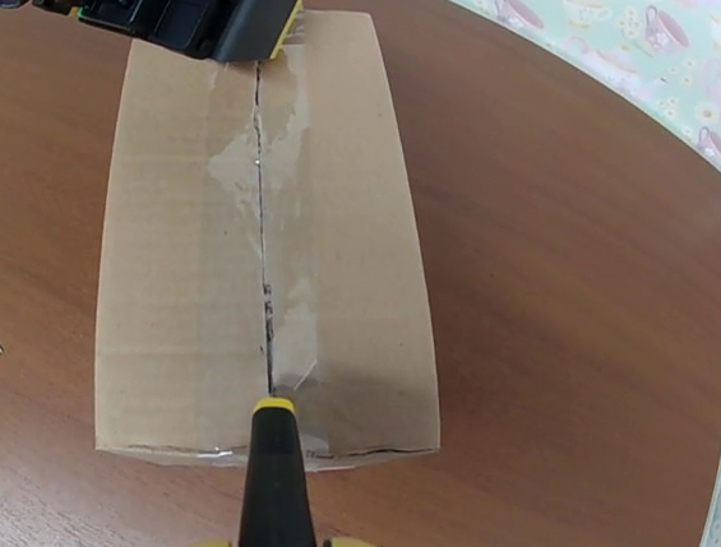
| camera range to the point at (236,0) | 19.8 cm. |
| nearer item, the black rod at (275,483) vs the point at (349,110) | The black rod at (275,483). |
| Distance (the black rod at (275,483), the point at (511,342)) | 33.6 cm. |
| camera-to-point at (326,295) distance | 20.3 cm. |
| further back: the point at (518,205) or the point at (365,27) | The point at (518,205). |
